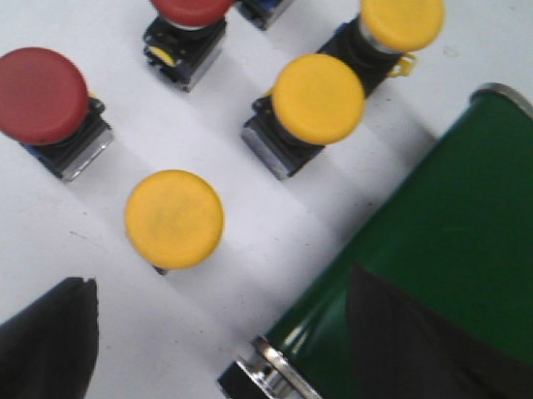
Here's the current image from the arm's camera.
### Moving your eyes upward from the bottom of the picture, which do you hit first: the red button near (36, 98) or the yellow button near (174, 218)?
The yellow button.

### With x increasing rightward in the image, would sorting the list [the yellow button near (174, 218), the red button near (36, 98)] by ascending x leave it unchanged?
No.

### If I want a cropped picture showing the red button near (36, 98) without the yellow button near (174, 218), should I cut from the left or right side?
Right.

### In a y-up frame laid over the photo, is the y component of the offset vector from the yellow button near (174, 218) toward the red button near (36, 98) negative or positive?
Positive.

